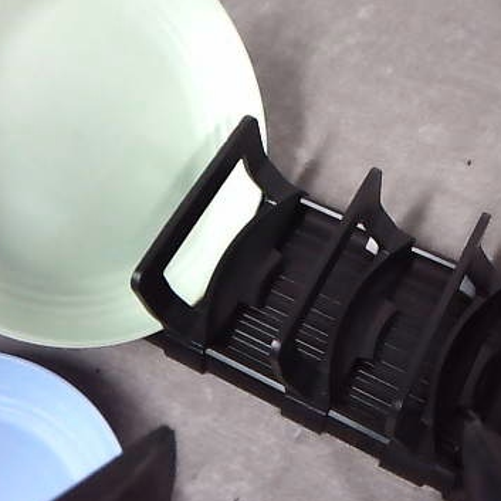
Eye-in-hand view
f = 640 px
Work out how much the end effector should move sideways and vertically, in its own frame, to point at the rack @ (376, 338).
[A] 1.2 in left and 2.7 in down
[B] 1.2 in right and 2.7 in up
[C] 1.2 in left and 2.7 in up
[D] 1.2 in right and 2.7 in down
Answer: [D] 1.2 in right and 2.7 in down
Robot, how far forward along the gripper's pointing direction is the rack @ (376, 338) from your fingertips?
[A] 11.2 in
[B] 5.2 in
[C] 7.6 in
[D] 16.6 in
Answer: [C] 7.6 in
